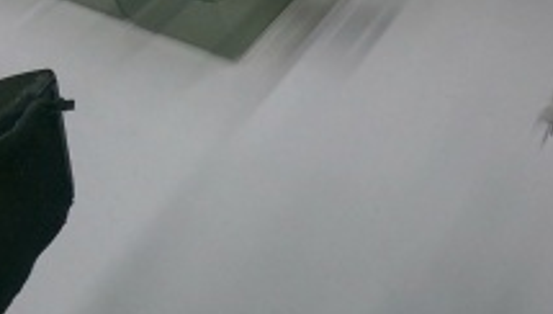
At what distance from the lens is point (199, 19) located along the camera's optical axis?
0.217 meters

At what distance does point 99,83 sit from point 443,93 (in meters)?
0.137

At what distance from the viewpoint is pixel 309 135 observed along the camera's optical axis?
7.68 inches

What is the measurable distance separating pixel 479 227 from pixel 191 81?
0.398ft

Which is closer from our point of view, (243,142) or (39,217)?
(39,217)

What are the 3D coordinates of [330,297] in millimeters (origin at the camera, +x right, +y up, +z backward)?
(15, -39, -159)

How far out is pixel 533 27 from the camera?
0.208m

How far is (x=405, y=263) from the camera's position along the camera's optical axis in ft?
0.528

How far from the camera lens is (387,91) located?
0.661 feet

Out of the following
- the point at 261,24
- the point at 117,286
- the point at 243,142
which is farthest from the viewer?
the point at 261,24

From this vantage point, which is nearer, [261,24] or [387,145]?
[387,145]

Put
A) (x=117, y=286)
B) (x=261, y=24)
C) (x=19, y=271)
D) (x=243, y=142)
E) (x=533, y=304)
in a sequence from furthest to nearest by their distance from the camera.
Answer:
(x=261, y=24), (x=243, y=142), (x=117, y=286), (x=533, y=304), (x=19, y=271)

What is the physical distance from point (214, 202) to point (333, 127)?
0.048 meters

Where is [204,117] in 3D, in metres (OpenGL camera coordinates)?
(-0.027, 0.015, -0.209)

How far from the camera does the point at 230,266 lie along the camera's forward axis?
17.0 centimetres

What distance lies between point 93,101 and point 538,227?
16.7cm

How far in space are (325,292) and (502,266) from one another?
0.050 meters

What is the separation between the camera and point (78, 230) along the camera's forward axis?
0.188m

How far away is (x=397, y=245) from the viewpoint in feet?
0.541

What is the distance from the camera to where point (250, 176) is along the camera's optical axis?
189 millimetres

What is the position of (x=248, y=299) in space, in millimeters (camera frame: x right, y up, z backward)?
(-8, -41, -163)

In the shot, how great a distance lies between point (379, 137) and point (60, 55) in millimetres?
147

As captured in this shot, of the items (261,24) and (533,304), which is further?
(261,24)
